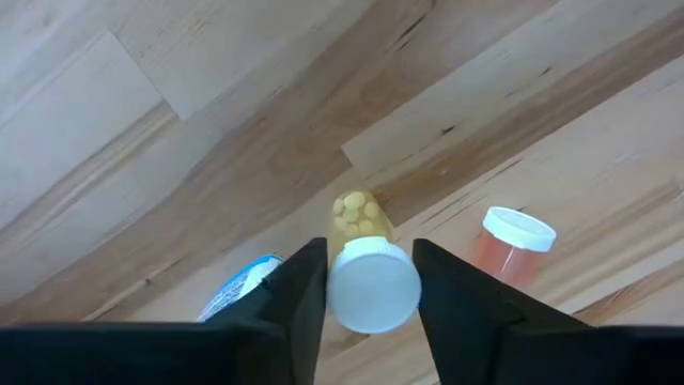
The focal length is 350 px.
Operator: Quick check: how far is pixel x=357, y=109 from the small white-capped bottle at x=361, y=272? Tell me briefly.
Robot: About 7.4 cm.
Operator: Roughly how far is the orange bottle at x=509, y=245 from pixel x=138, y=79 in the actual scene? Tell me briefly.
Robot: Just about 16.3 cm.
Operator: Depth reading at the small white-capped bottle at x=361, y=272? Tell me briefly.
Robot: Its depth is about 8.8 cm.
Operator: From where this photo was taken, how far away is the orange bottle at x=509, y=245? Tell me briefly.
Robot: Looks like 14.1 cm.
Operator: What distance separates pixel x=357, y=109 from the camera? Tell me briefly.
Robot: It's about 13.9 cm away.
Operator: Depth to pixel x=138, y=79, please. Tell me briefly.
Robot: Depth: 13.5 cm.
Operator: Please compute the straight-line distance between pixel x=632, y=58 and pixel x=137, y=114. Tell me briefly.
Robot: Looks like 19.7 cm.
